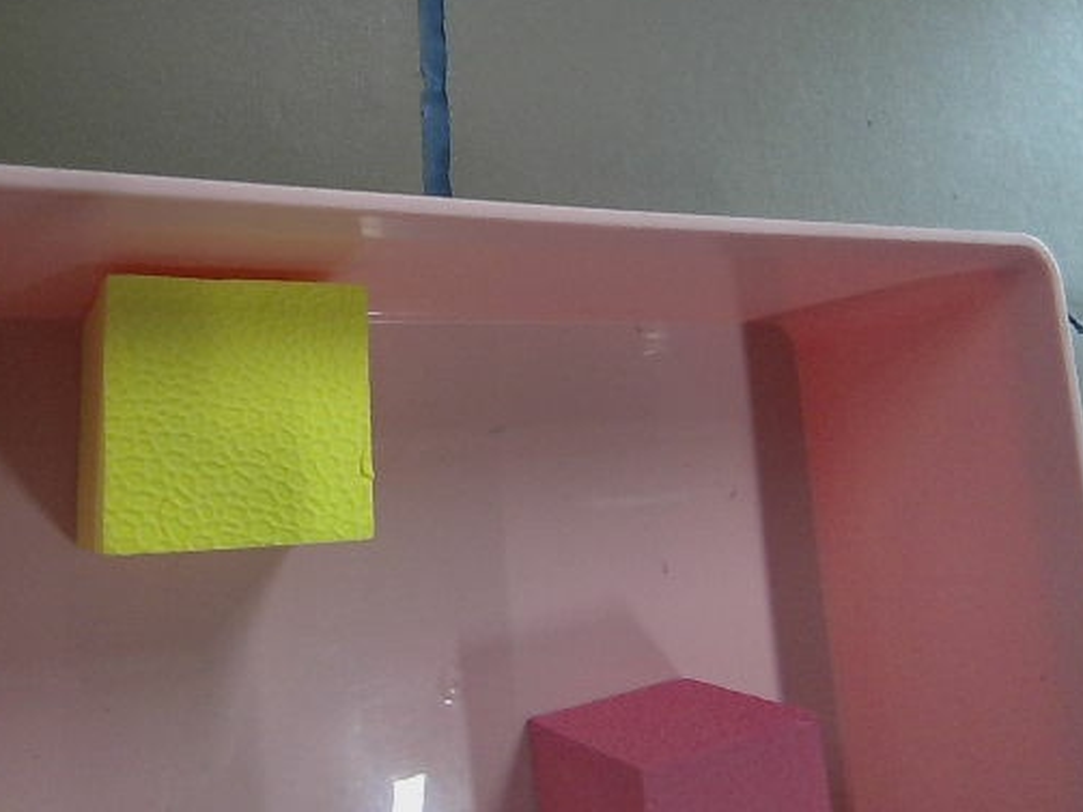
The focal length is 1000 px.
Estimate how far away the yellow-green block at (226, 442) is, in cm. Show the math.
True size ≈ 6.2 cm
Edges: (226, 278), (226, 550)
Size in pixels = 550 - 278 = 272 px
Depth = focal length × true size / size in pixels = 1000 × 6.2 / 272 = 22.8 cm
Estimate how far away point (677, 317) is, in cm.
35.0
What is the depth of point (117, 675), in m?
0.264
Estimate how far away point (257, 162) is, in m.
0.308
